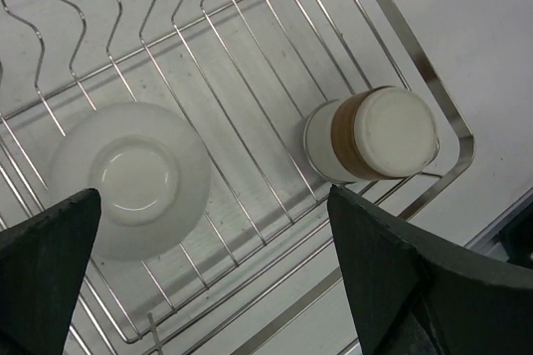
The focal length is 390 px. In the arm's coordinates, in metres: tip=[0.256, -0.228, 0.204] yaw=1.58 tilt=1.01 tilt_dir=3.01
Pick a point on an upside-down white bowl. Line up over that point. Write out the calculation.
Upside-down white bowl: at (130, 182)
Where the gripper would land: (186, 189)
Offset right in the image ≈ -0.036 m
Offset up in the image ≈ 0.004 m
Image right, in the arm's axes = (cos(yaw), sin(yaw)) = (cos(1.58), sin(1.58)) = (-0.009, 1.000)
Image up, in the arm's axes = (-sin(yaw), cos(yaw)) = (-1.000, -0.009)
Move = offset right × image right + offset up × image up = -0.036 × (-0.009, 1.000) + 0.004 × (-1.000, -0.009) = (-0.004, -0.036) m
New position = tip + move = (0.256, -0.228) + (-0.004, -0.036) = (0.252, -0.264) m
Distance to move = √((-0.004)² + (-0.036)²) = 0.036 m
Already lined up (within 0.02 m)? 0.036 ≥ 0.02, so no
